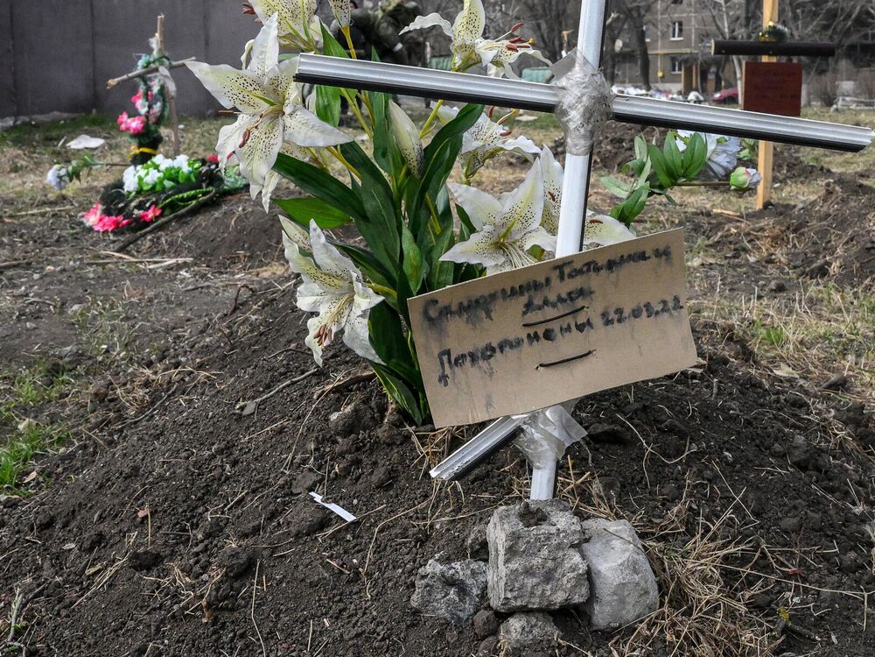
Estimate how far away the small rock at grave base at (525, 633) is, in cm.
191.9
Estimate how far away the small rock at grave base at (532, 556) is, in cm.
192.0
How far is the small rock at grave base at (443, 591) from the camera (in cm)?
200.4
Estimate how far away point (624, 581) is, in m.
1.97
